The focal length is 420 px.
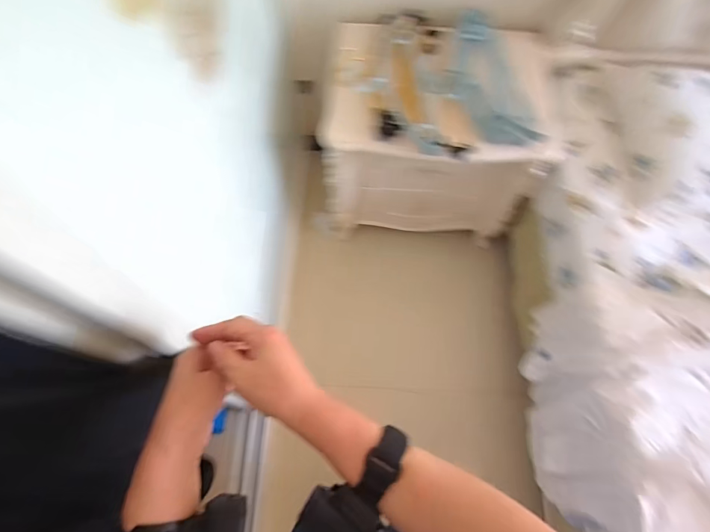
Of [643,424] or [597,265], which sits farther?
[597,265]

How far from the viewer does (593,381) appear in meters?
0.886

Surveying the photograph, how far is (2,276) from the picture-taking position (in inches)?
11.87

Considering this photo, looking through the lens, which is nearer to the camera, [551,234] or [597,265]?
[597,265]

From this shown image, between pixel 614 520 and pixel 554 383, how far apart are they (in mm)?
277

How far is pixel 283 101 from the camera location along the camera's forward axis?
1.283 m

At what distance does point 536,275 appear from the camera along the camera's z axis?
1172 millimetres

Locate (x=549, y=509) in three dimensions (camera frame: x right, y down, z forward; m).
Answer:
(0.479, 0.600, 1.038)

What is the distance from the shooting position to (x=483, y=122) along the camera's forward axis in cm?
96.7

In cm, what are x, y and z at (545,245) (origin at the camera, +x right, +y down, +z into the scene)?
(51.1, -5.5, 113.1)

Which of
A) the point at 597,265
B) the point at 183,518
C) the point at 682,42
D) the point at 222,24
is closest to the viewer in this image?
the point at 183,518

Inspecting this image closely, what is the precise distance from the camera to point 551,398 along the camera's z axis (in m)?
0.993

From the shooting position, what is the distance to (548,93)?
41.39 inches

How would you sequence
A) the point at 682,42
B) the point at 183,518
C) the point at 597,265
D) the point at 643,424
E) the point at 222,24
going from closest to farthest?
the point at 183,518, the point at 222,24, the point at 643,424, the point at 597,265, the point at 682,42

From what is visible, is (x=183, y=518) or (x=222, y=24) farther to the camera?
(x=222, y=24)

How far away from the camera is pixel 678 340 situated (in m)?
0.871

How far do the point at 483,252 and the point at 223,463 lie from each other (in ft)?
3.431

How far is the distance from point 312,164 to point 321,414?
46.07 inches

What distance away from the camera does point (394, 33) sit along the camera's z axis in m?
1.040

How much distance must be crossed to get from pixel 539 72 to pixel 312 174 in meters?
0.725

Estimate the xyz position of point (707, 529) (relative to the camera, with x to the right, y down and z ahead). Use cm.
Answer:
(63.6, 47.5, 76.2)

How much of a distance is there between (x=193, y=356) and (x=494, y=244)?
1.209m

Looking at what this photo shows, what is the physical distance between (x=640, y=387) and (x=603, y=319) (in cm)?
14.8
